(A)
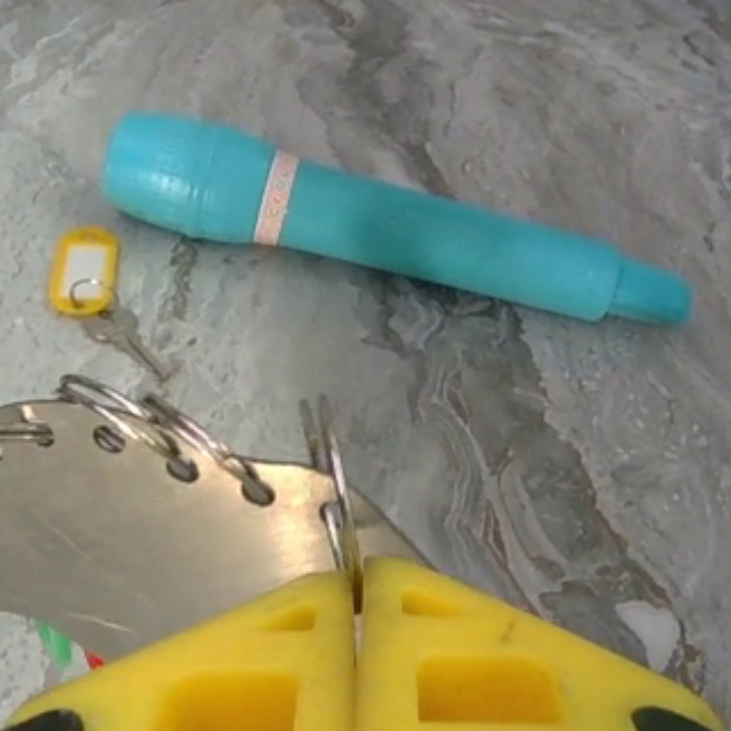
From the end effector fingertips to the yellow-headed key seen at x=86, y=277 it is 249 millimetres.
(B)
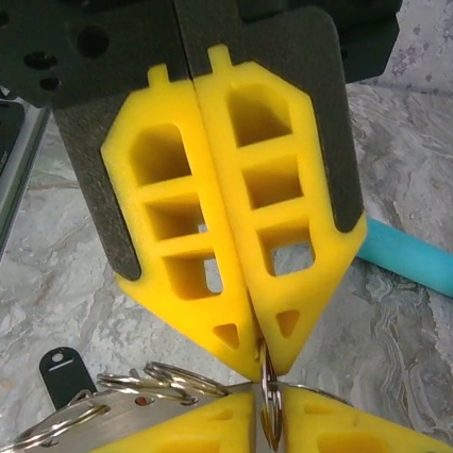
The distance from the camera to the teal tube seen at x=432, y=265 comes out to 325 millimetres.
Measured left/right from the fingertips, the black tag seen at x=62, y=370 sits 114 millimetres left.
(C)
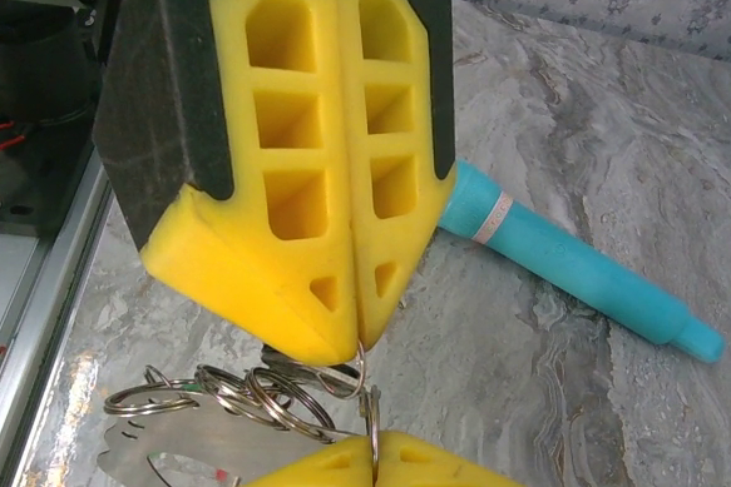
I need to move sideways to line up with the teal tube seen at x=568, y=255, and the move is 125 millimetres right.
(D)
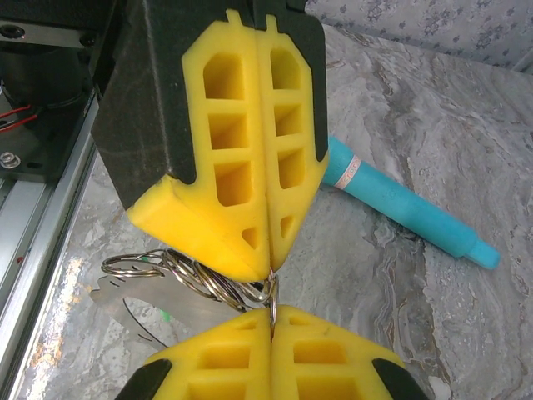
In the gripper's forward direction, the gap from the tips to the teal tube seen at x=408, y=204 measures 207 millimetres.
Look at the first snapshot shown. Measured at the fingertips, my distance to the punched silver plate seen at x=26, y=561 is 42 millimetres.
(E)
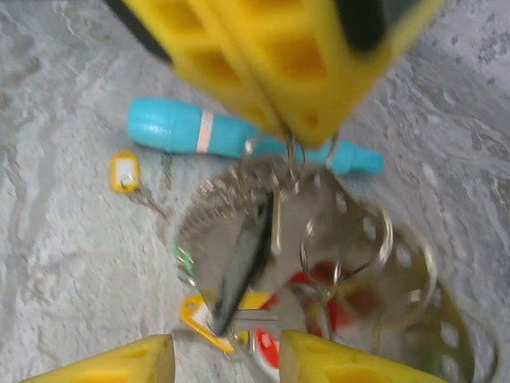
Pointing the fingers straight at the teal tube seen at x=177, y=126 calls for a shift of 38 millimetres left and 15 millimetres up.
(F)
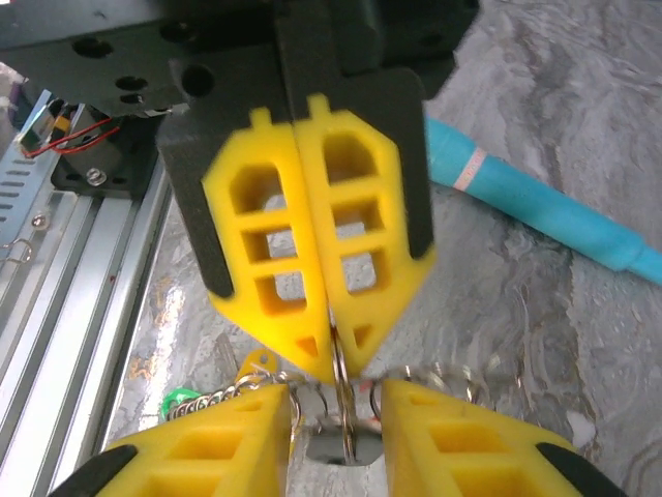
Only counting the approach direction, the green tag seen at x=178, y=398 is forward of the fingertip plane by 113 millimetres.
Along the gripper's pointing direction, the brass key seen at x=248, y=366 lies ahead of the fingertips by 131 millimetres.
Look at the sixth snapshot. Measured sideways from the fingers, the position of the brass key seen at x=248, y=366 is 54 millimetres left.
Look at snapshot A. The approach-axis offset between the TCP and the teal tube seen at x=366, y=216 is 245 millimetres.
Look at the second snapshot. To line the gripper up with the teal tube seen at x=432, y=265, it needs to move 132 millimetres right.
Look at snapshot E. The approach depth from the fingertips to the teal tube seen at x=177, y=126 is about 225 millimetres.
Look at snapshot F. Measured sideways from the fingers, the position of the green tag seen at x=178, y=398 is 94 millimetres left.
